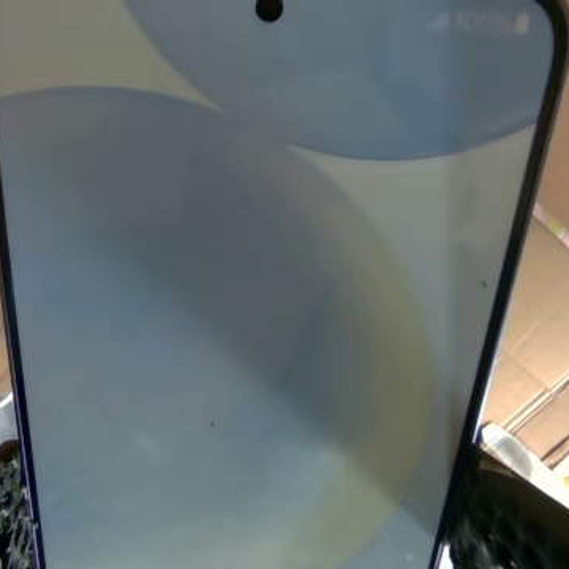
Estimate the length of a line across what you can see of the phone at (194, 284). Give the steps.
Physical size: about 7.4 cm
Edges: (2, 284), (512, 284)
Size in pixels = 512 - 2 = 510 px
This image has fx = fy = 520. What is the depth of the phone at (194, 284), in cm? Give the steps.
Depth = focal length * physical size / size in pixels = 520 * 7.4 / 510 = 7.5 cm
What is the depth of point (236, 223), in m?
0.07
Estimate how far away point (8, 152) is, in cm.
7.0
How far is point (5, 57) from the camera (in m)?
0.07
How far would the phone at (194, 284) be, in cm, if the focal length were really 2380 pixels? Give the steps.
Depth = focal length * physical size / size in pixels = 2380 * 7.4 / 510 = 34.5 cm
